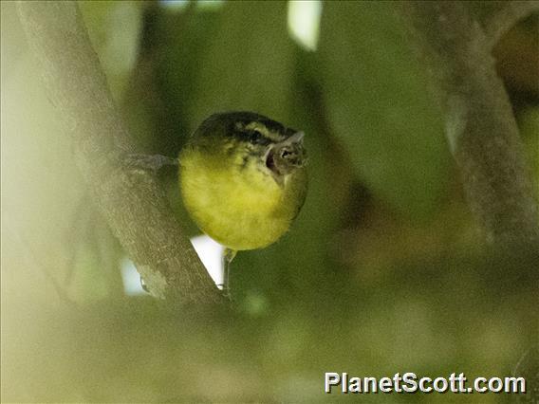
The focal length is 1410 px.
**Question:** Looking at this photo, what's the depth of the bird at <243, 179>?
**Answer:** That's 50.9 centimeters.

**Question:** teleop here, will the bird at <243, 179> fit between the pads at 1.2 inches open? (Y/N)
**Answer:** N

